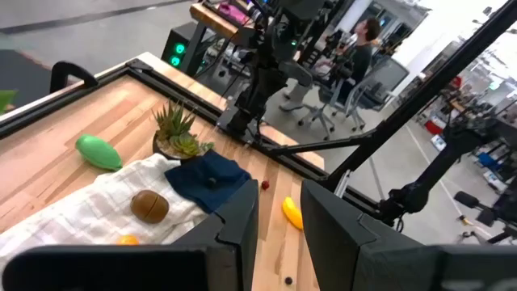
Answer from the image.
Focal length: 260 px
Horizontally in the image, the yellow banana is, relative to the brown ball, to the right.
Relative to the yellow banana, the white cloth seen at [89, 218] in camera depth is closer.
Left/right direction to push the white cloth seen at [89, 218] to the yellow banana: right.
